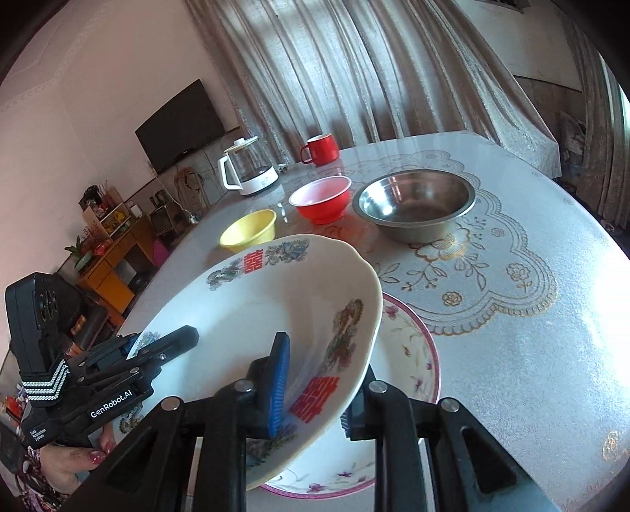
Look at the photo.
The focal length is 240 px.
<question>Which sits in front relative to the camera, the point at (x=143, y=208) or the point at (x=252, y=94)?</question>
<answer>The point at (x=252, y=94) is in front.</answer>
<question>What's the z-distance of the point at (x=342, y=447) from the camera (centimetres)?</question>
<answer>Looks like 15.5 centimeters.</answer>
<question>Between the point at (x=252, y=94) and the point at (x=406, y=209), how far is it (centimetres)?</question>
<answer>About 182.4 centimeters.</answer>
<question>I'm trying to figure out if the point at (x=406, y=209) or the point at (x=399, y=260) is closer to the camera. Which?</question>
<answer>Pretty sure it's the point at (x=399, y=260).</answer>
